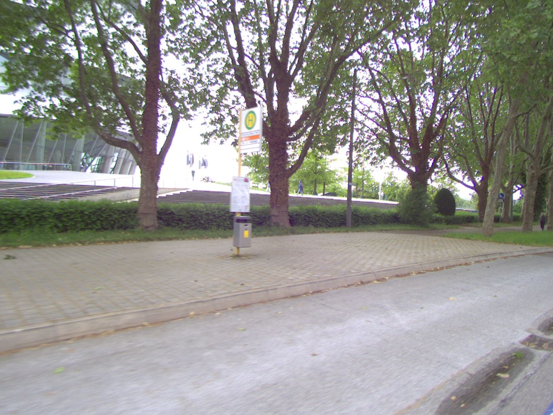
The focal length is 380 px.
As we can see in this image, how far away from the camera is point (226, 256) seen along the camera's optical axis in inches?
353

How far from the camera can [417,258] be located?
32.0 ft

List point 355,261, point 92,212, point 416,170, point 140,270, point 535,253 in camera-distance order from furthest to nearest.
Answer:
point 416,170, point 535,253, point 92,212, point 355,261, point 140,270

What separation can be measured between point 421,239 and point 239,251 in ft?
29.3

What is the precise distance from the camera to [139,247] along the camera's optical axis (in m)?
10.2

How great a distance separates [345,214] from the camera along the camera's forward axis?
74.4ft

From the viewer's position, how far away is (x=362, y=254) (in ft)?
32.9

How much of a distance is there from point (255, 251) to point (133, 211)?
6310 mm

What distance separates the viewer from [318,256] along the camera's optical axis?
9.36m

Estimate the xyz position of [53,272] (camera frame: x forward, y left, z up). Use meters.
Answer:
(6.29, 3.80, -1.07)

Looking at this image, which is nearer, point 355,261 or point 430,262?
point 355,261

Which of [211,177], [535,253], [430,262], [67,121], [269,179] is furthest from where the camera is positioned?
[211,177]

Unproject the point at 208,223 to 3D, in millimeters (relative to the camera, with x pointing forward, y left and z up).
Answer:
(16079, 2933, -665)

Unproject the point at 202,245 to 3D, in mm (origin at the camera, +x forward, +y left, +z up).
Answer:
(11028, 2183, -1066)

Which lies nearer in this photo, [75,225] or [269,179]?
[75,225]

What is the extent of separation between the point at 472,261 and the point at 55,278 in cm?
1038

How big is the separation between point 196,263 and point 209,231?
7.48 m

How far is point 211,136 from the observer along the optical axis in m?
23.8

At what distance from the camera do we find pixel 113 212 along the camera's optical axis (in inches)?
527

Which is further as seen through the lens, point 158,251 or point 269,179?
point 269,179

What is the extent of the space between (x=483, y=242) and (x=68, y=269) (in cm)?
1440

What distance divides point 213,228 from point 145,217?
3002mm

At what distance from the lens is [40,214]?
11732 mm
